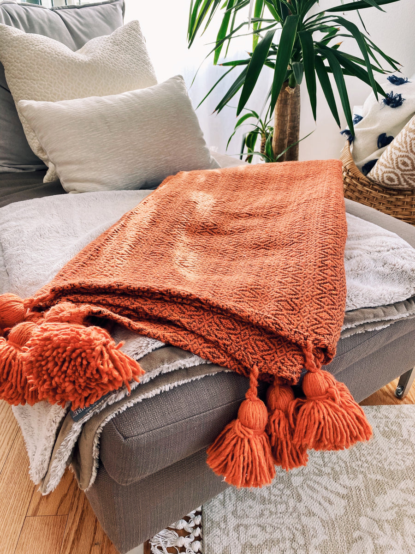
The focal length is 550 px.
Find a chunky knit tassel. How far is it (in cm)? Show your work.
Location: (244, 445)
Edges: (239, 485), (255, 366)
Apparent size = √((255 - 239)² + (485 - 366)²) = 120 px
Real size ≈ 19.5 cm
Depth = focal length × real size / apparent size = 550 × 19.5 / 120 = 89.4 cm
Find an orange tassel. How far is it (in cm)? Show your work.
Location: (76, 363)
Edges: (23, 355), (143, 373)
Apparent size = √((143 - 23)² + (373 - 355)²) = 121 px
Real size ≈ 17.7 cm
Depth = focal length × real size / apparent size = 550 × 17.7 / 121 = 80.5 cm
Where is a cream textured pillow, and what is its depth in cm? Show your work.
Location: (121, 137)
Edges: (38, 139), (202, 135)
Apparent size = √((202 - 38)² + (139 - 135)²) = 164 px
Real size ≈ 46.4 cm
Depth = focal length × real size / apparent size = 550 × 46.4 / 164 = 155.6 cm
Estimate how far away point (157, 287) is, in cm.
95.2
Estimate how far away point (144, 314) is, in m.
0.960
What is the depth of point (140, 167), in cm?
157.3
